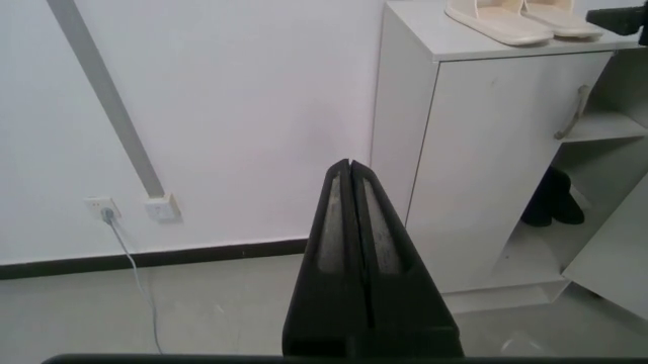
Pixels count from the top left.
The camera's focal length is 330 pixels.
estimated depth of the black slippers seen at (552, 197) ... 0.756 m
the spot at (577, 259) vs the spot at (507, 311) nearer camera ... the spot at (577, 259)
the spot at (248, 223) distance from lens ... 0.958 m
